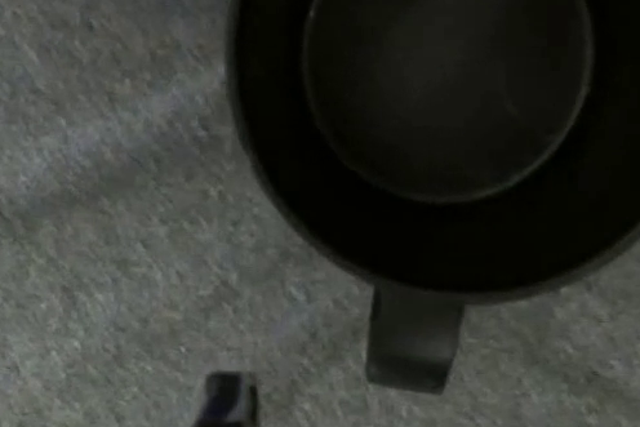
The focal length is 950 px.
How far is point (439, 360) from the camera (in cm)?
17.9
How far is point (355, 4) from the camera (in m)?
0.219
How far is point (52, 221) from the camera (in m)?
0.268
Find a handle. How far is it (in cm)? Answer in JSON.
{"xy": [413, 341], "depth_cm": 17.8}
